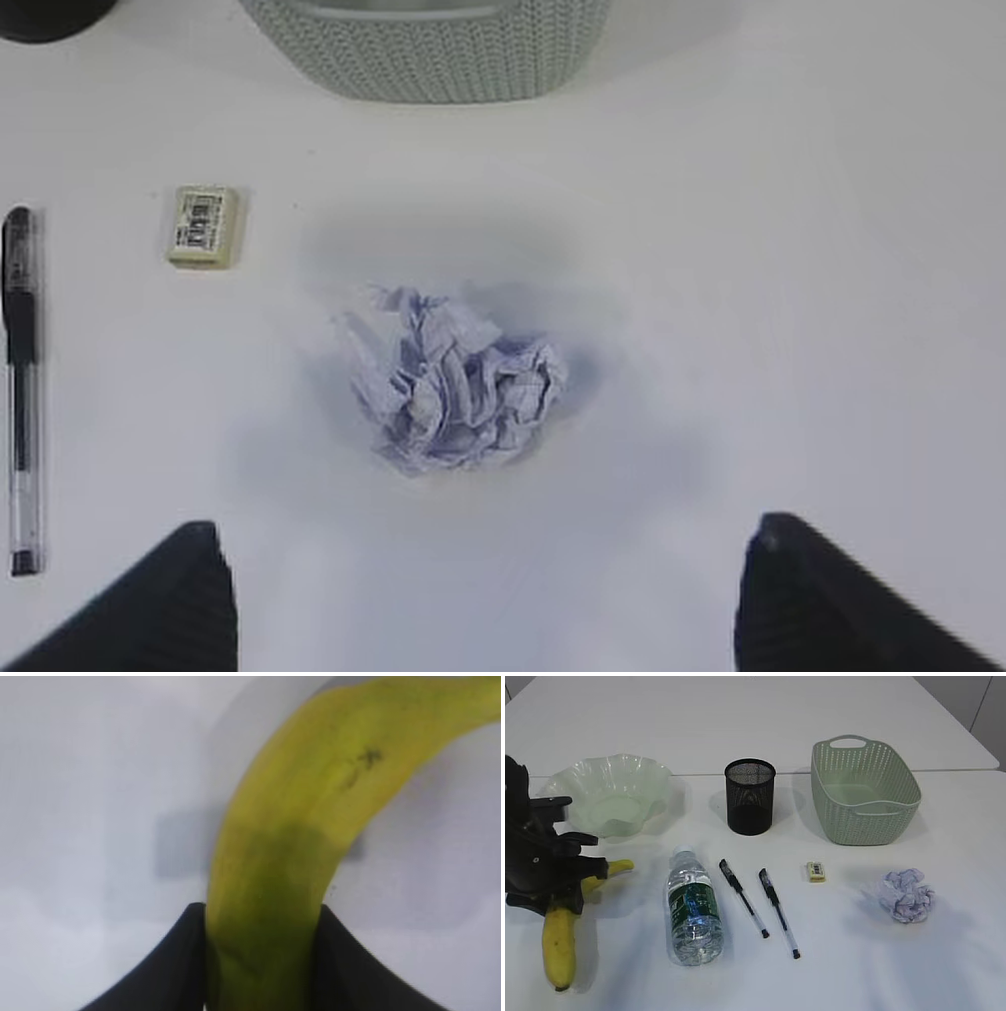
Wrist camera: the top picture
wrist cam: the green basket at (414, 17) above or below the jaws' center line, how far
0.034 m up
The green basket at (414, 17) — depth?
0.335 m
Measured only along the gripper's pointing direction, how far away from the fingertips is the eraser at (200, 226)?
0.280 m
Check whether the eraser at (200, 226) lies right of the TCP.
No
